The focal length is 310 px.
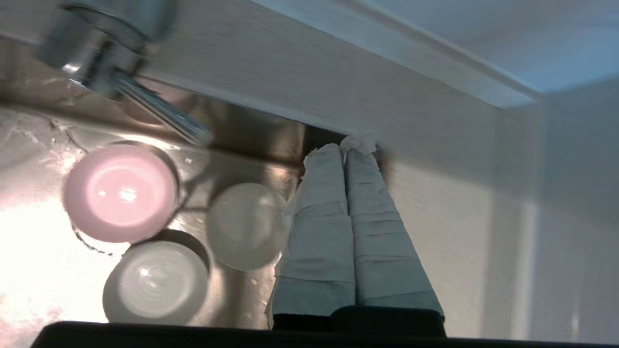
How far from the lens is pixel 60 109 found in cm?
38.0

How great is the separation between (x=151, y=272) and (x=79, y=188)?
0.140m

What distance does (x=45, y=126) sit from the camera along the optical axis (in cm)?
38.5

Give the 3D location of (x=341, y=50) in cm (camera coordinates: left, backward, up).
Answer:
(-3.0, -31.4, 12.6)

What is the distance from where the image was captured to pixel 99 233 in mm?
386

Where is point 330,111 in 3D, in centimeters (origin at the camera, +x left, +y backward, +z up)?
(-1.8, -30.6, 6.3)

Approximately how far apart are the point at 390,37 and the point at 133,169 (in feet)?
1.171

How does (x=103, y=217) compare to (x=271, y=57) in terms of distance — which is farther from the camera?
(x=103, y=217)

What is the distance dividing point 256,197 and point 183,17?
270mm

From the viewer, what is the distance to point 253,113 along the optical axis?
0.288m

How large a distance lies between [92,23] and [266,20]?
15.4cm

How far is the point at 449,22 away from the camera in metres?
0.281

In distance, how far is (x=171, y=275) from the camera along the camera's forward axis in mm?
424

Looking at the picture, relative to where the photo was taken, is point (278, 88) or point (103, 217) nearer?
point (278, 88)

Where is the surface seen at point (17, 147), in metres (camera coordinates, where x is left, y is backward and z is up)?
(0.357, -0.373, 0.034)

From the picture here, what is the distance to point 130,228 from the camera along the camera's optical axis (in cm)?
39.8

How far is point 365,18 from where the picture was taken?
0.930 feet

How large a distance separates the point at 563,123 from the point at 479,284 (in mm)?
206

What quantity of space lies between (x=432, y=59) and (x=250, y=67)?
0.636 feet

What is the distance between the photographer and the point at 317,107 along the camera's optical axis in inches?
11.81
